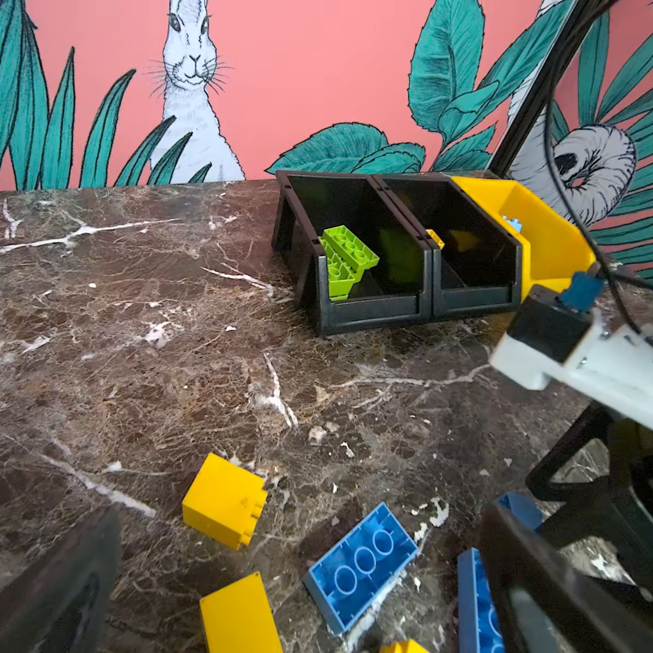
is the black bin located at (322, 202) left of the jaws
no
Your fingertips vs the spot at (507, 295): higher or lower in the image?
lower
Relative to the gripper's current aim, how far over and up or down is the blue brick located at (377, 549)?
5.1 cm to the right, 12.9 cm down
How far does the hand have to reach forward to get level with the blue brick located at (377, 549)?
~7.6 cm
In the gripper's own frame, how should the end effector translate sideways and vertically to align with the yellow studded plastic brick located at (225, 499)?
4.0 cm to the left, 9.9 cm down
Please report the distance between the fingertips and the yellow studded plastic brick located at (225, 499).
~13.7 cm
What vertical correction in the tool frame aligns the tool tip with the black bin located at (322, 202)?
0.3 cm up
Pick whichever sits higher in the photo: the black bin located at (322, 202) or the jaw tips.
the black bin located at (322, 202)
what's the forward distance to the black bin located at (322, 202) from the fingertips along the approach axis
~38.4 cm
